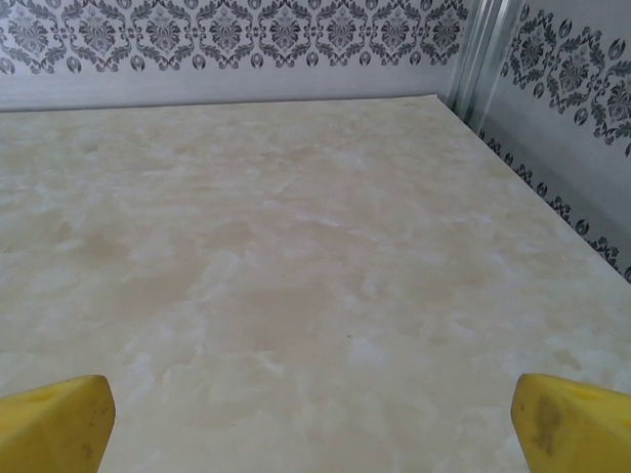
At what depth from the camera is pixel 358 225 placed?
293 millimetres

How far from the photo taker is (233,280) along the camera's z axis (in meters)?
0.246

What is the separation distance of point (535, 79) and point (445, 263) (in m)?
0.259

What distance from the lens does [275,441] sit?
0.575ft

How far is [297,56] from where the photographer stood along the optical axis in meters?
0.435

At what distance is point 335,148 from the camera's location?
1.237ft

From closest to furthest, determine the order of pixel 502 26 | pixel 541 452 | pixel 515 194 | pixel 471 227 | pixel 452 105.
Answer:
pixel 541 452, pixel 471 227, pixel 515 194, pixel 502 26, pixel 452 105

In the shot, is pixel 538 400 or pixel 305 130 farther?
pixel 305 130

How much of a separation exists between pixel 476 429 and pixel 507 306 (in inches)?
3.35

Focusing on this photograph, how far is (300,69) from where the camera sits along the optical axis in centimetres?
44.3

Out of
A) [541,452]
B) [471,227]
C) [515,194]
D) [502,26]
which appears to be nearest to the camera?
[541,452]

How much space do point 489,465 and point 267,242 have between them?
177 mm

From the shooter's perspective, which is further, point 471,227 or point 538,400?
point 471,227

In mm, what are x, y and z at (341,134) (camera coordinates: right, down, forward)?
(26, -100, 399)

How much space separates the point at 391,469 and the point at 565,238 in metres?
0.220

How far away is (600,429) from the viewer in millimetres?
68

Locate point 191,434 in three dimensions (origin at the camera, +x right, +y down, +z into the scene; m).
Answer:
(-0.055, 0.088, 0.175)

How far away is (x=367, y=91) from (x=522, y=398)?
43.6 centimetres

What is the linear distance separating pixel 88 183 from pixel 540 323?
333mm

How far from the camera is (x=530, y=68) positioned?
0.409m

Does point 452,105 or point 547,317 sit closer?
point 547,317

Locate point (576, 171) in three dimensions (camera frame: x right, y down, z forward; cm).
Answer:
(23.5, -5.9, 36.4)

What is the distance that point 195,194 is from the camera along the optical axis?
312 millimetres
